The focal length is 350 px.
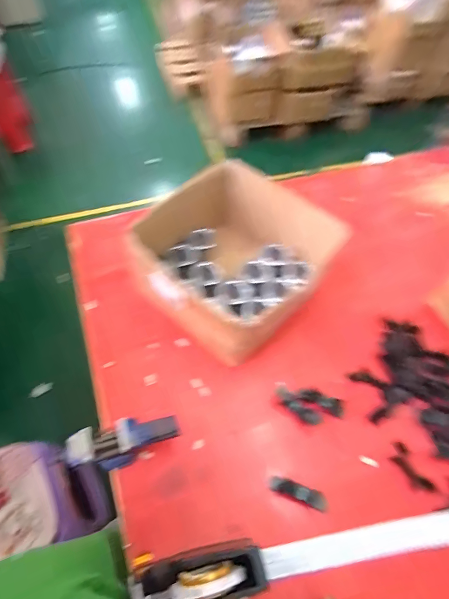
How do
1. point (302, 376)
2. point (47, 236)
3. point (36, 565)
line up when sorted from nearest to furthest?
point (36, 565)
point (302, 376)
point (47, 236)

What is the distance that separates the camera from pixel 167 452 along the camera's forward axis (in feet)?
2.051

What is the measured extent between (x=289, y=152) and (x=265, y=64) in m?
0.607

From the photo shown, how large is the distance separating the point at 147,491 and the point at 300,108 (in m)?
2.272

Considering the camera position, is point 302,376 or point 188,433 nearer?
point 188,433

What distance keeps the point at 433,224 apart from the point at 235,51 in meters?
1.790

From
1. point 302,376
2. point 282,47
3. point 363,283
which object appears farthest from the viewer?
point 282,47

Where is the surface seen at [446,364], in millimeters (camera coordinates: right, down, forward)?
(453, 145, 771)

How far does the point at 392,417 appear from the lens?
2.265ft

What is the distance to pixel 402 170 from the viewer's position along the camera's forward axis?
1134 millimetres

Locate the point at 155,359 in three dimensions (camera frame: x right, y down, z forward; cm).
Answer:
(-15.2, 13.7, 74.2)

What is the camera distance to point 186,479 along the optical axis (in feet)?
1.968

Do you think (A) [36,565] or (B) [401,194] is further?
(B) [401,194]

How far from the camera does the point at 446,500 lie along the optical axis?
1.969ft

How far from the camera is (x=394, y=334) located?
0.816m

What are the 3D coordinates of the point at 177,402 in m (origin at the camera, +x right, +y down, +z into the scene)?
(-0.098, 0.213, 0.681)

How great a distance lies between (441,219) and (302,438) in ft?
2.362

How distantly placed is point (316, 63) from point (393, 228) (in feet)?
4.926

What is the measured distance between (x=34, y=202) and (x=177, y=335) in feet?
6.422

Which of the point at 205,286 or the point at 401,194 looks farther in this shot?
the point at 401,194

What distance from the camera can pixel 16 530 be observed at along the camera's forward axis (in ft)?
2.393

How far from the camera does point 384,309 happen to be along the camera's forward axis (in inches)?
33.89

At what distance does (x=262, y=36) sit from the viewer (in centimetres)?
230.4
